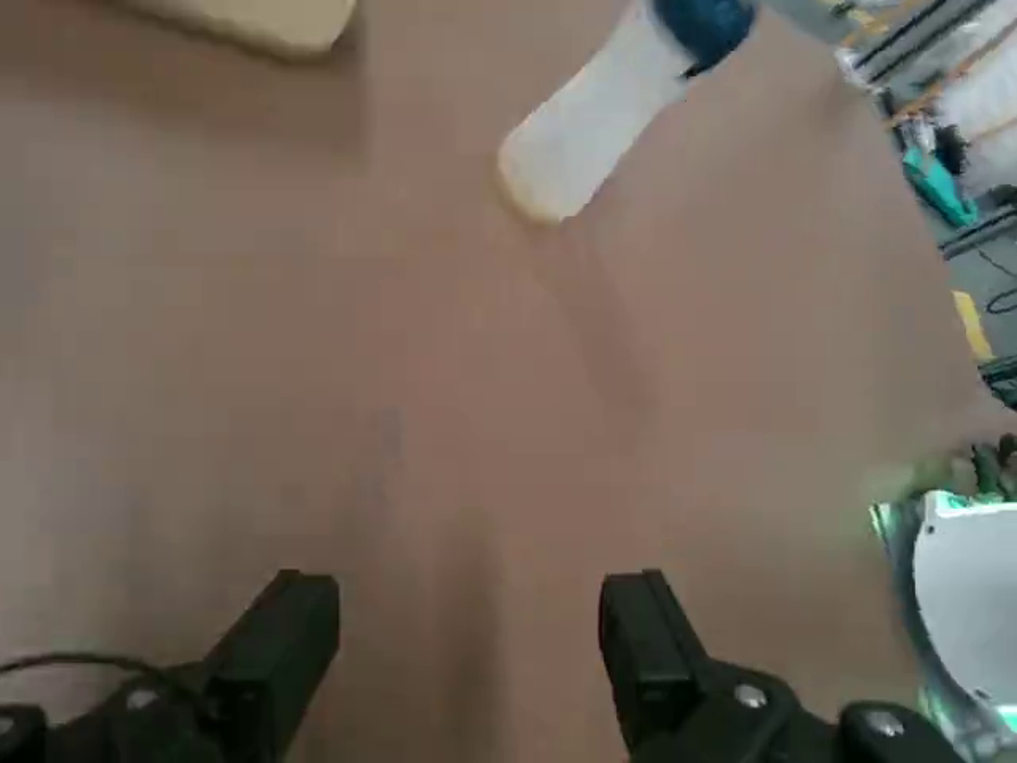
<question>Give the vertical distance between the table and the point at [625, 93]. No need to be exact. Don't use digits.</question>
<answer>one hundred fourteen millimetres</answer>
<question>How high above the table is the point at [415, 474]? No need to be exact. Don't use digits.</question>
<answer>zero millimetres</answer>
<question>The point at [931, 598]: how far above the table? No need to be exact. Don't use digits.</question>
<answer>twenty-two millimetres</answer>
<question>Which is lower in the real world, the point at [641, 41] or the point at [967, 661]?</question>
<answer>the point at [967, 661]</answer>
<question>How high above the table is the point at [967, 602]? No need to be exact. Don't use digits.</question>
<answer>forty-four millimetres</answer>
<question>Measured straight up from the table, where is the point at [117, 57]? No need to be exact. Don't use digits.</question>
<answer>zero millimetres</answer>
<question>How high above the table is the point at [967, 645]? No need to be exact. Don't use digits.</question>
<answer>thirty-three millimetres</answer>
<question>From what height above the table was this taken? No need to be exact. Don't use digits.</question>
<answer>two hundred ninety millimetres</answer>
